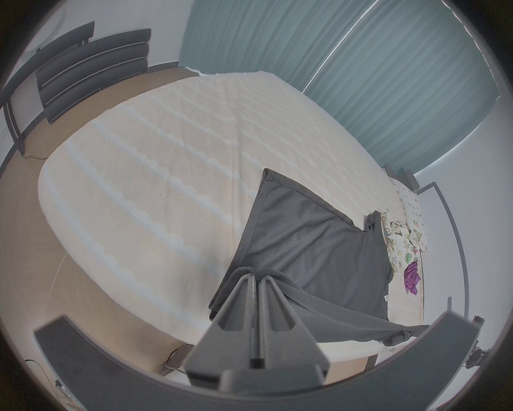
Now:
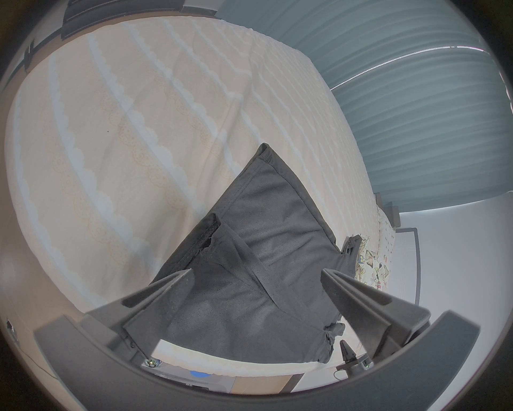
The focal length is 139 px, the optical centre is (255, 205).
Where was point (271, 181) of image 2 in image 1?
[280, 193]
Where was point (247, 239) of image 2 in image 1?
[277, 239]
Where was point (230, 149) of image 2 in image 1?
[244, 181]
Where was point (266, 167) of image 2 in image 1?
[273, 184]
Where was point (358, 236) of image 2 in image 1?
[376, 211]
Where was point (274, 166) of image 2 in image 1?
[279, 181]
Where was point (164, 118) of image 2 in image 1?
[194, 176]
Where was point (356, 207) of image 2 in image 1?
[366, 187]
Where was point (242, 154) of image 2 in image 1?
[253, 182]
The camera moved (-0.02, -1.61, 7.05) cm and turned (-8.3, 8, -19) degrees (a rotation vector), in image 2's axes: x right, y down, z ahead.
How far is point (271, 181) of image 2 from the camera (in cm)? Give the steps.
In image 1: (280, 193)
Lens distortion: small
With the camera's turn undone = (280, 193) rotated by (8.3, -8, 19) degrees = (267, 179)
Disparity in x = 267 - 271 = -4 px, too small to triangulate
Estimated depth: about 21.0 cm
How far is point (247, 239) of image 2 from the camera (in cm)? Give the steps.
In image 1: (277, 239)
Lens distortion: small
With the camera's turn undone = (277, 239) rotated by (8.3, -8, 19) degrees = (249, 220)
Disparity in y = 220 - 239 = -19 px
Pixels from centre = 220 - 205 = 15 px
Depth = (focal length * move down - pixels from centre * move ahead) / disparity = (139 * (-1.61) - 15 * 7.05) / (-19) = (-223.79 - 105.75) / (-19) = -329.54 / (-19) = 17.3 cm
